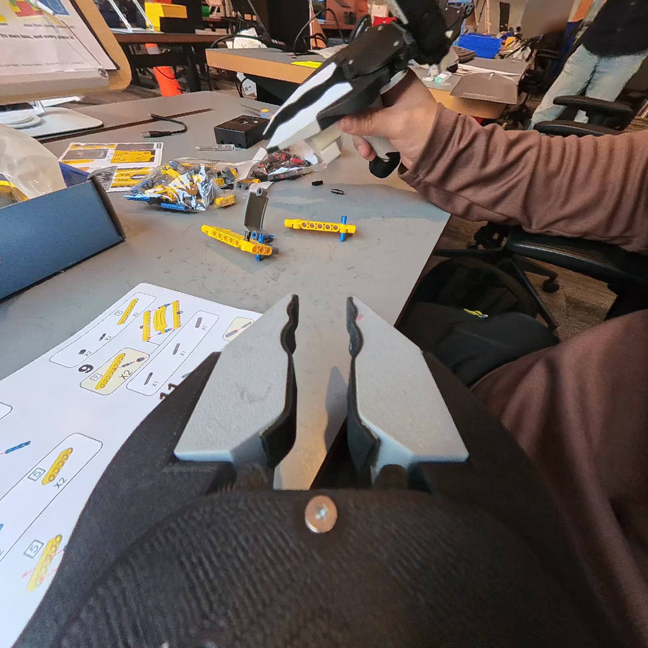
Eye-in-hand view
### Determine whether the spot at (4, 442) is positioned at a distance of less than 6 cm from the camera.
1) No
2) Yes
1)

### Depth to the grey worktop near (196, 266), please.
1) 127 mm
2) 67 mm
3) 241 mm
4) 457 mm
3)

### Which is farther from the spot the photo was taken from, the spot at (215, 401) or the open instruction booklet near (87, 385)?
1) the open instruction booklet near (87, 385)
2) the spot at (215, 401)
1)

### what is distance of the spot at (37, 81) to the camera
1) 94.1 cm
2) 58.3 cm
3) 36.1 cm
3)

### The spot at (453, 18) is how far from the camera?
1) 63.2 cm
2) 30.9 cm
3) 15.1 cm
1)

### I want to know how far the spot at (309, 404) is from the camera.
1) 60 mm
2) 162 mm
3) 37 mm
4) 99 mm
2)

